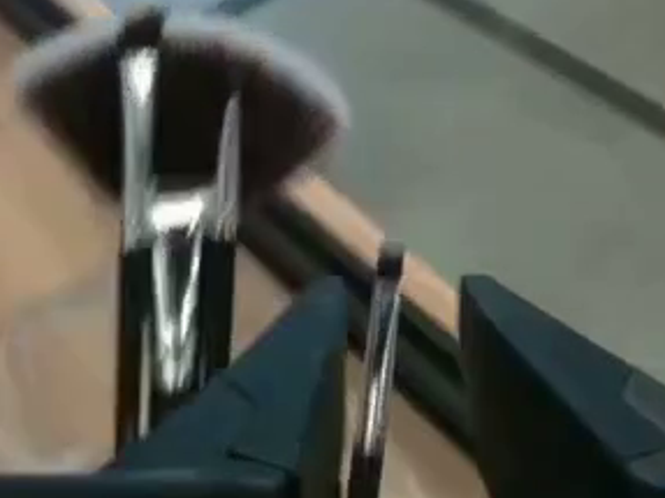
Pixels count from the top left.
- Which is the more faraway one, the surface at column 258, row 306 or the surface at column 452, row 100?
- the surface at column 452, row 100
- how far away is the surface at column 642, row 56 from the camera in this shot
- 160 cm
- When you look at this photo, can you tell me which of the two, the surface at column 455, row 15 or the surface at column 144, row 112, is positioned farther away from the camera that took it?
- the surface at column 455, row 15
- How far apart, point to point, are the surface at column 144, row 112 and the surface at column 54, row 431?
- 12 cm
